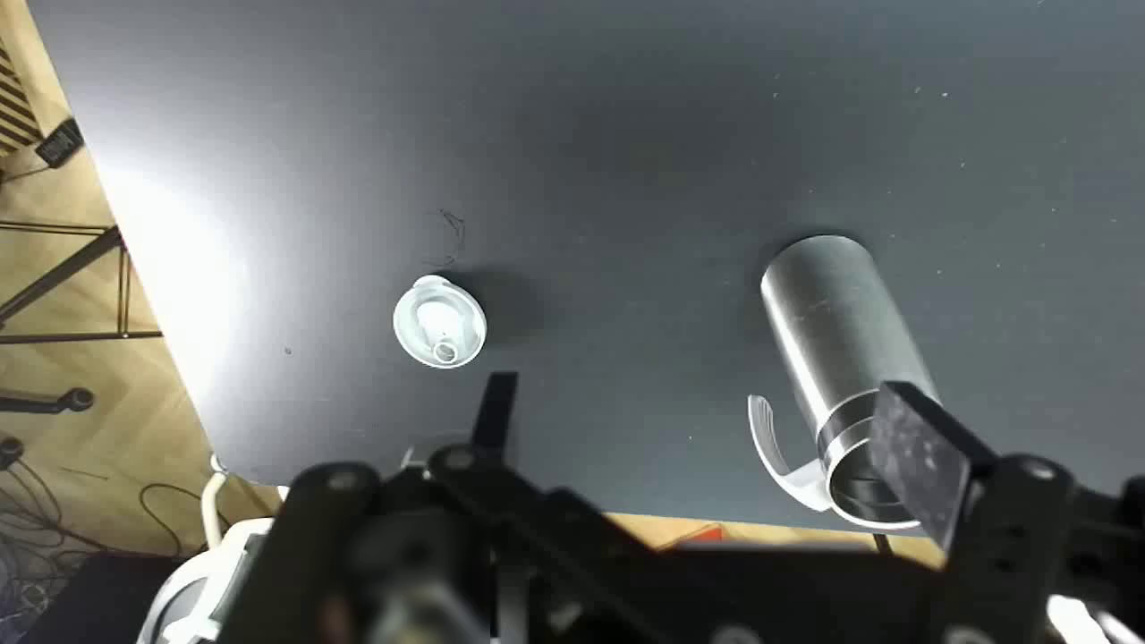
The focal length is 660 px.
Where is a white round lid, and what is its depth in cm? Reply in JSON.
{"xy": [440, 323], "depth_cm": 62.4}
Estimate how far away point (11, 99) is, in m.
1.349
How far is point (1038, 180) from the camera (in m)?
0.514
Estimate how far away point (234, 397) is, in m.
0.727
